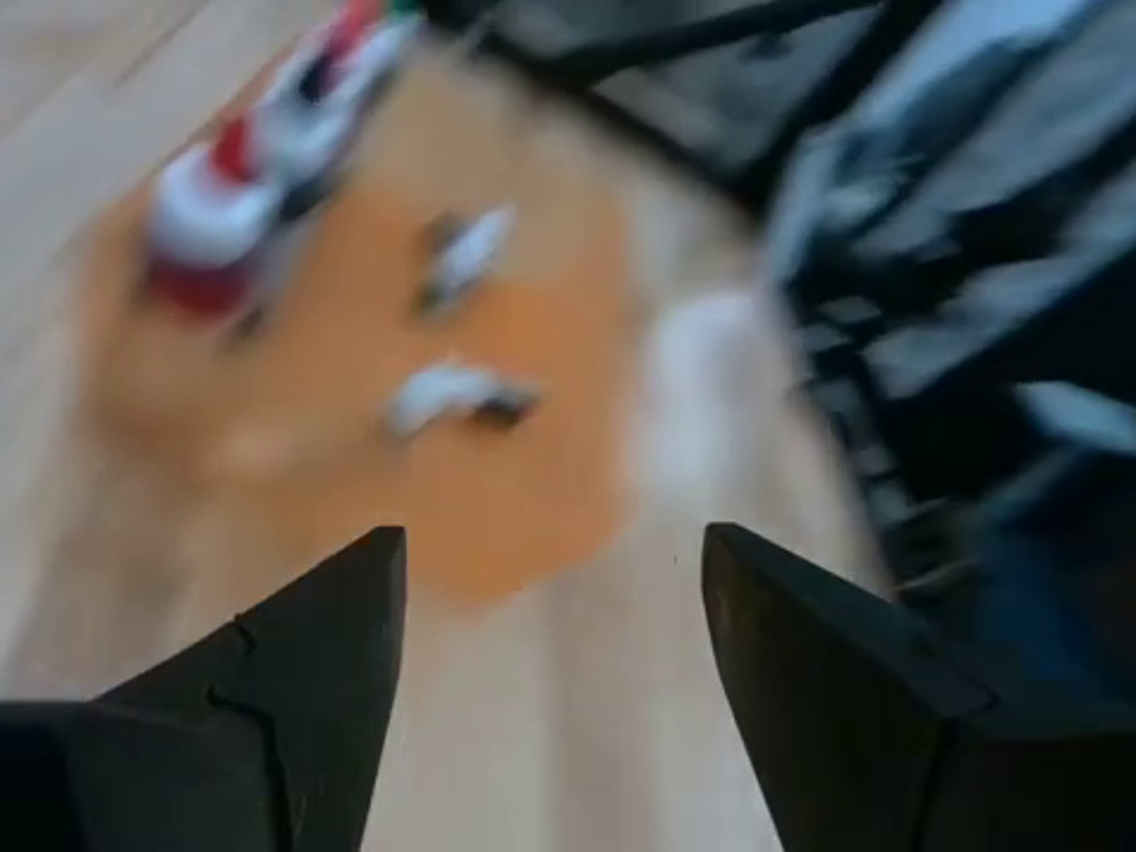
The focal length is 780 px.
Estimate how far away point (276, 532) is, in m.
0.265
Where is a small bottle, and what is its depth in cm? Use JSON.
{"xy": [216, 197], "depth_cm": 20.1}
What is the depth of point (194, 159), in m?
0.204
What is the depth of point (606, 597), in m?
0.327
